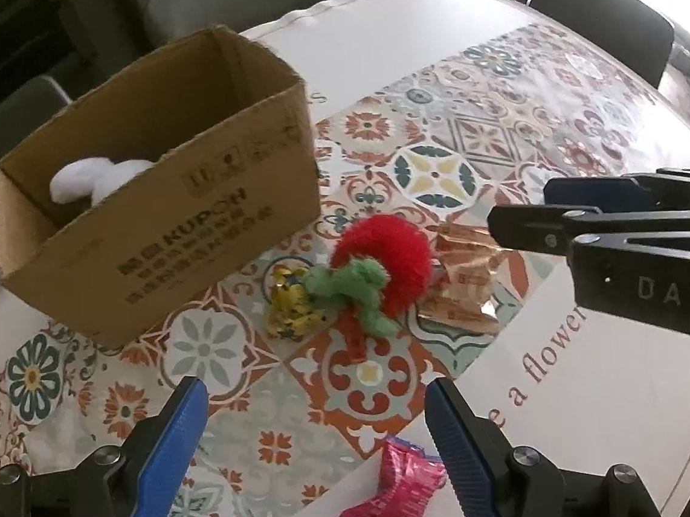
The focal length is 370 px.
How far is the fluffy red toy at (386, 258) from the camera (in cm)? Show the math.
Physical size ≈ 7.3 cm
Edges: (350, 226), (425, 292)
Apparent size = sqrt((425 - 350)^2 + (292 - 226)^2) = 100 px
Distance from the camera = focal length * physical size / apparent size = 370 * 7.3 / 100 = 27.0 cm
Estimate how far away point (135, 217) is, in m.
0.205
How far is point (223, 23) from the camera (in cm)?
53.1
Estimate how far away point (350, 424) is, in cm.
26.4
